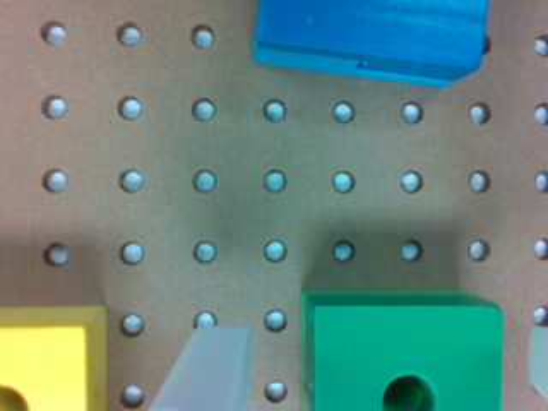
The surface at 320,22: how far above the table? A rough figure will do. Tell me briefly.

Its height is 3 centimeters.

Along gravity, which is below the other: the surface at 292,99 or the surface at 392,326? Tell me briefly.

The surface at 292,99 is lower.

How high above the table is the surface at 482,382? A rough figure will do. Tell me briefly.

Its height is 3 centimeters.

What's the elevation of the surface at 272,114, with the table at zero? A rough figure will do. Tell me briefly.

It's 0 centimeters up.

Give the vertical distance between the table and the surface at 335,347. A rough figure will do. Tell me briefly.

Its height is 3 centimeters.

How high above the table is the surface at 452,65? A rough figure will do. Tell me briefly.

It's 3 centimeters up.

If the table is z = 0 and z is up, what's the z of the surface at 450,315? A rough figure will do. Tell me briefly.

It's 3 centimeters up.

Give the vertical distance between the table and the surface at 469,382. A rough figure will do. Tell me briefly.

It's 3 centimeters up.

